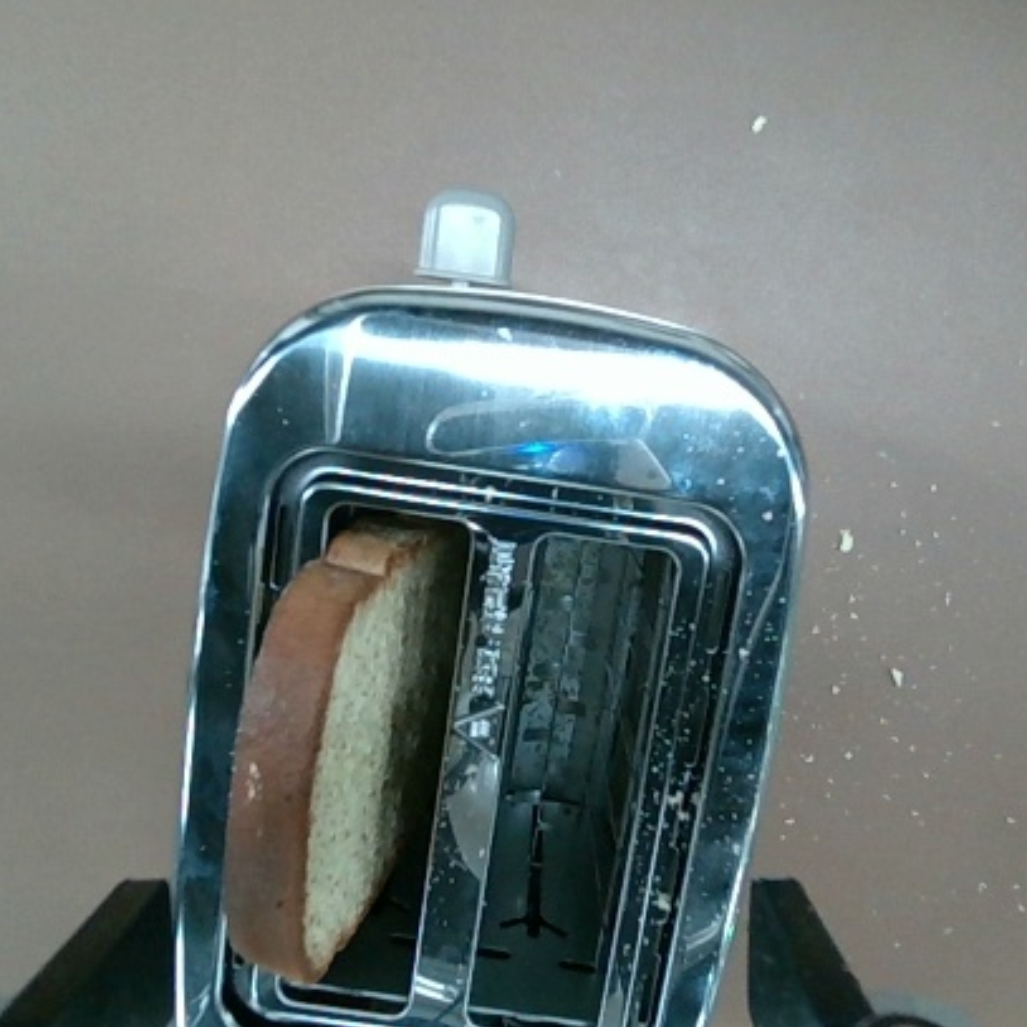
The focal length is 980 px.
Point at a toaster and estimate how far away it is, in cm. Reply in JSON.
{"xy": [526, 980], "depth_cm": 28.3}
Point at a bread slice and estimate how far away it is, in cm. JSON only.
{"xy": [346, 697], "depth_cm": 22.0}
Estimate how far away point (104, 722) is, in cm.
44.5
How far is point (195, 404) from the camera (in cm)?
42.0
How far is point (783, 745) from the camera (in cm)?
44.0
